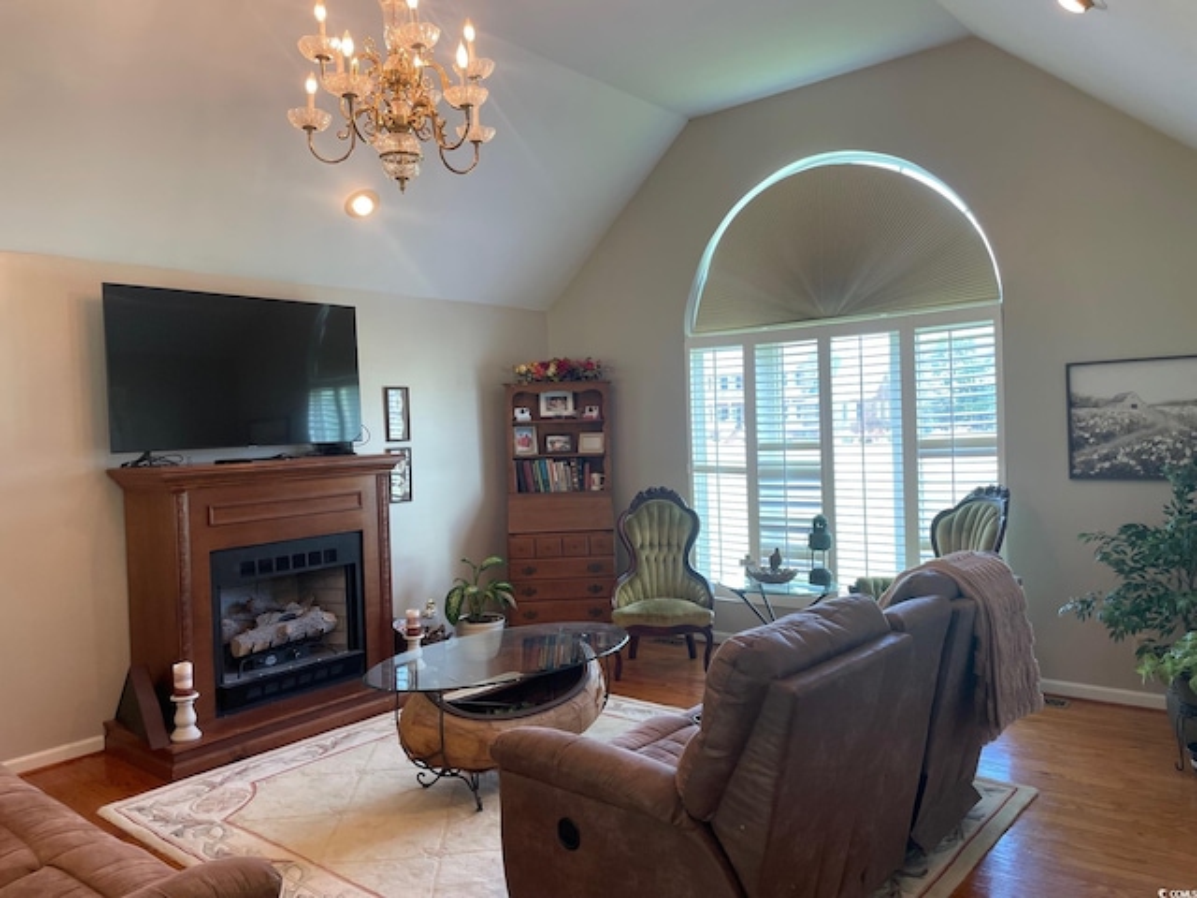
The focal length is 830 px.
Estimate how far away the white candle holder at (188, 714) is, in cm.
397.9
